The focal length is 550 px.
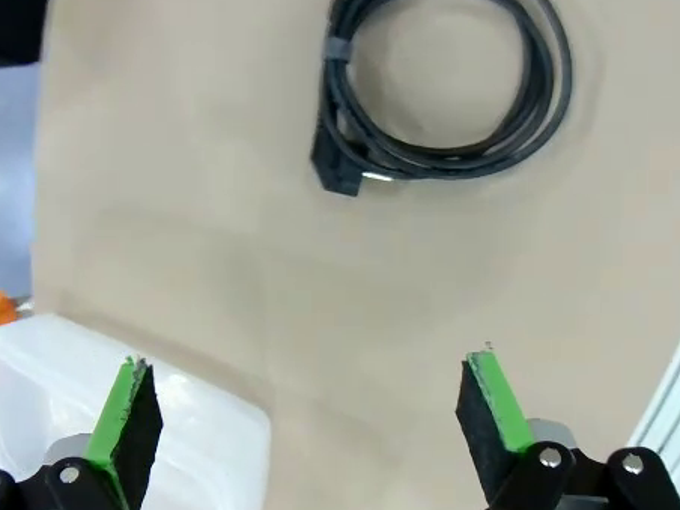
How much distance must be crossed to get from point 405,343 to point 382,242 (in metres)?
0.079

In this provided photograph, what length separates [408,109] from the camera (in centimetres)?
35.6

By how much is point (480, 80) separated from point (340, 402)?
273 millimetres

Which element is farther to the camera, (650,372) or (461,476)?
(461,476)

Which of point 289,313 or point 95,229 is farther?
point 95,229

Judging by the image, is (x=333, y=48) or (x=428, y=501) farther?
(x=428, y=501)

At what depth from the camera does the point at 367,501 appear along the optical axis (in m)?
0.462

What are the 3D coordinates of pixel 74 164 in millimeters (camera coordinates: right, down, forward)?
(-253, -85, 474)

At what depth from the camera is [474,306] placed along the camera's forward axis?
0.378m

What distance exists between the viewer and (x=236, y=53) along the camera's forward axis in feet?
1.270

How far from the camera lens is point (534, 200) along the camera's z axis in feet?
1.129

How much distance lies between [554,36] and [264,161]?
227 millimetres

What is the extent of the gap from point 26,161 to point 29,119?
16.6 cm

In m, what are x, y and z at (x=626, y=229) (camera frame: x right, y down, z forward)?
(0.189, -0.015, 0.327)

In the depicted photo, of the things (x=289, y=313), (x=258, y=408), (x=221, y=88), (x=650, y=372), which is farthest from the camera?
(x=258, y=408)

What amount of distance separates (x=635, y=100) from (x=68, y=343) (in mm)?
507

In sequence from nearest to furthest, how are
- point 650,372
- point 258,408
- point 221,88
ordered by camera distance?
point 650,372 → point 221,88 → point 258,408

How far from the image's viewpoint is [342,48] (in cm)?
33.0

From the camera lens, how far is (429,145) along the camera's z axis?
35.9 cm

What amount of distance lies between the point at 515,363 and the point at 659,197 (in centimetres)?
15.5

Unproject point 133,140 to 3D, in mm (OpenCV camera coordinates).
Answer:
(-179, -98, 442)

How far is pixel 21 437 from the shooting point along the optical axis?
21.17 inches

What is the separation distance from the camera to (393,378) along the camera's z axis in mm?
417
